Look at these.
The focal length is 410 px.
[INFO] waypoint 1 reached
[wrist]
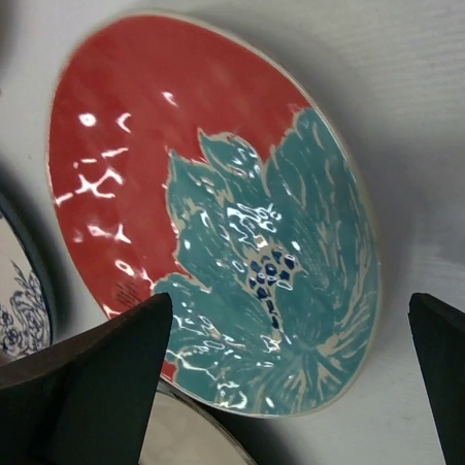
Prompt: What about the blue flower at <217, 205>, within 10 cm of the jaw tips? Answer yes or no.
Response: Yes.

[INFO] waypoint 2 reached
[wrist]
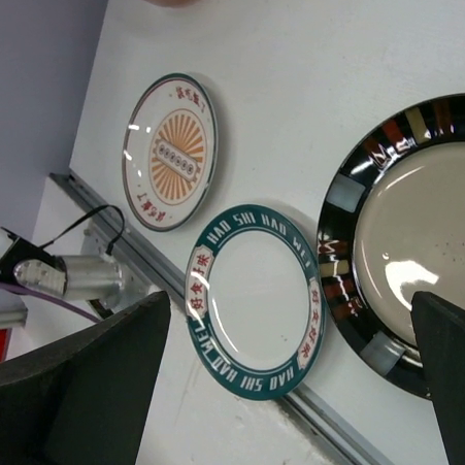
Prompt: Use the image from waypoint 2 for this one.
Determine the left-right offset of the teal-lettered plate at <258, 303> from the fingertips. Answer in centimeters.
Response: Left 3 cm.

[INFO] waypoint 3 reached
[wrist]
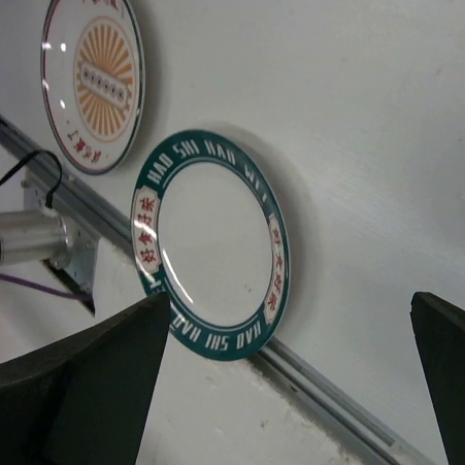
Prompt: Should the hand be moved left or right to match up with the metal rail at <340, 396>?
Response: Right.

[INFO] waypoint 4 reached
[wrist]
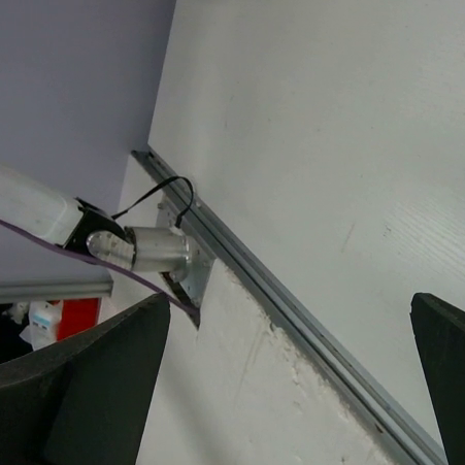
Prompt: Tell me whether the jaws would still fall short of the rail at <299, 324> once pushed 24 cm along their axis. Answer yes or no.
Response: No.

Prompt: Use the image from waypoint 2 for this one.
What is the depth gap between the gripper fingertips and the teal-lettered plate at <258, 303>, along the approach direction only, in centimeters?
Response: 15 cm.

